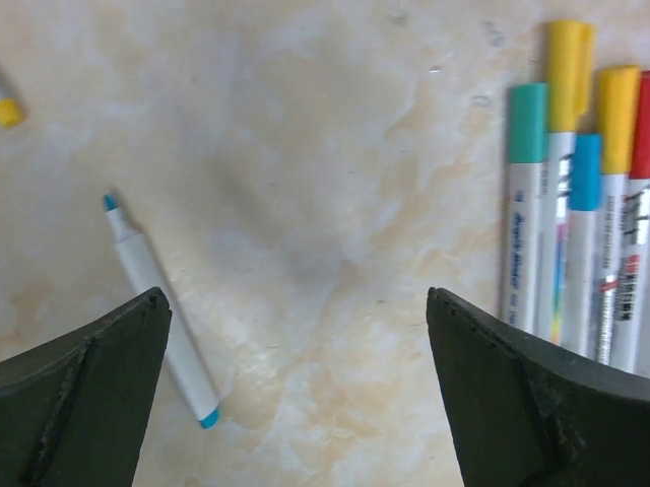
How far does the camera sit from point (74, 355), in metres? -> About 0.085 metres
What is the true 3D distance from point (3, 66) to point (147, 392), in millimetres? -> About 142 millimetres
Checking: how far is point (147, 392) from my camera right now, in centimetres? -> About 12.4 centimetres
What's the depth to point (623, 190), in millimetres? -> About 183 millimetres
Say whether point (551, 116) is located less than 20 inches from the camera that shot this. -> Yep
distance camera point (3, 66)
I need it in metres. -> About 0.164 metres
